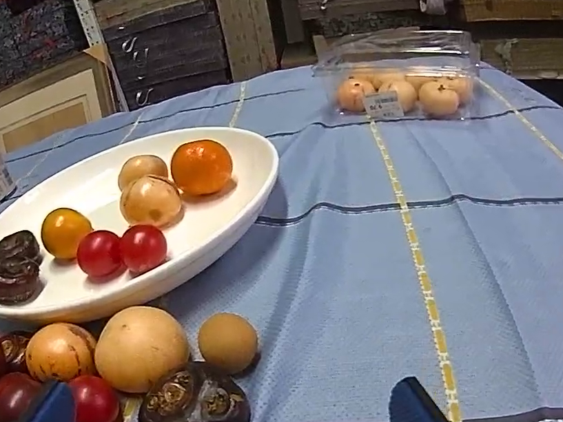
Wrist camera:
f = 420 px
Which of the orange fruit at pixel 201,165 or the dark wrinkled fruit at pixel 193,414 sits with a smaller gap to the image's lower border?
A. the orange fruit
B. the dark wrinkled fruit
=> B. the dark wrinkled fruit
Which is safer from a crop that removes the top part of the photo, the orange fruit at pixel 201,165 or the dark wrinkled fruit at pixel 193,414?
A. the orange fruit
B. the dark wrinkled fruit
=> B. the dark wrinkled fruit
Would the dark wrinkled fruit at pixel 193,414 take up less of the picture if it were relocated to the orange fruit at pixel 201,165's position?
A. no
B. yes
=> B. yes
